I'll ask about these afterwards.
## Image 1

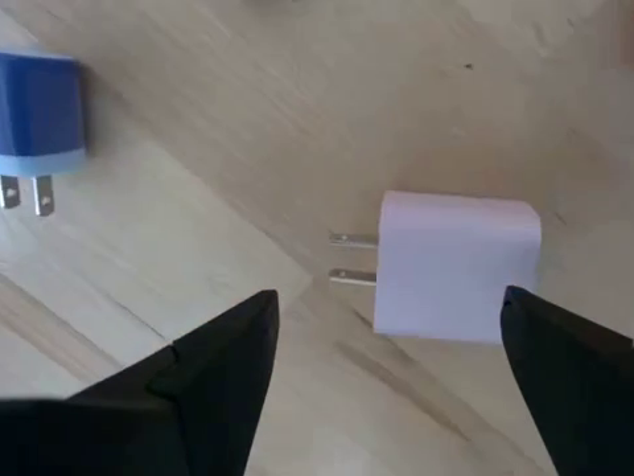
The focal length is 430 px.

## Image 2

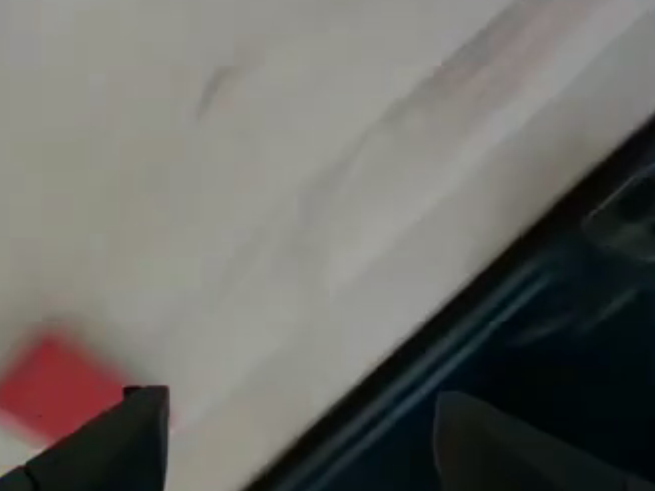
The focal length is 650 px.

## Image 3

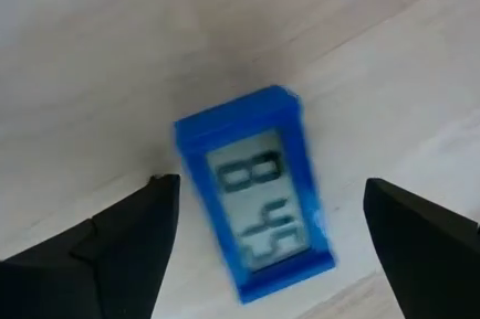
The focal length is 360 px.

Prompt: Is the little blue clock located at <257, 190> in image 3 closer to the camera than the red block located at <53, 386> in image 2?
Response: Yes

